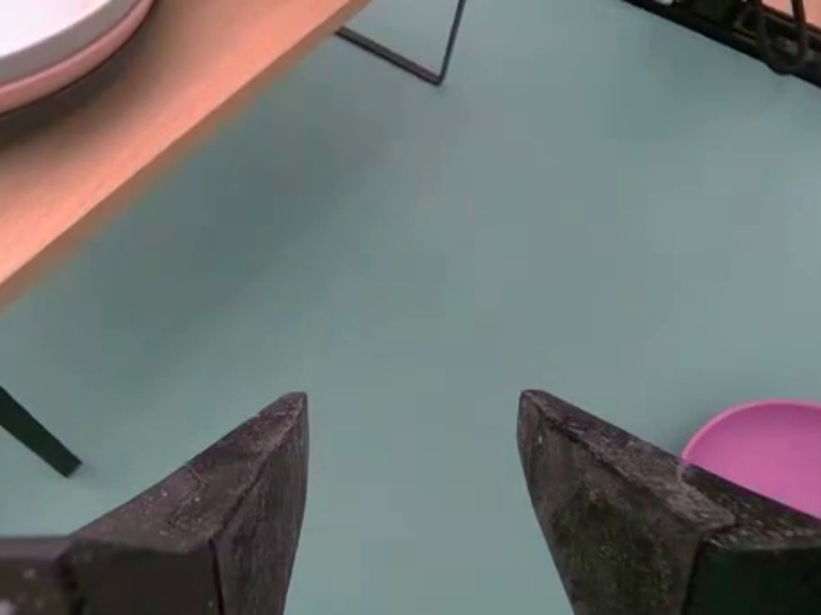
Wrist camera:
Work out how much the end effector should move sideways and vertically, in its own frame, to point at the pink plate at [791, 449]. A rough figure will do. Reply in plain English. The in-plane displacement from the gripper axis to the pink plate at [791, 449] amounts to 0.24m to the right and 0.13m down.
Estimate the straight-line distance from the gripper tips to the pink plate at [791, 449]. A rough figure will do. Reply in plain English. The pink plate at [791, 449] sits 0.34m from the gripper's fingertips.
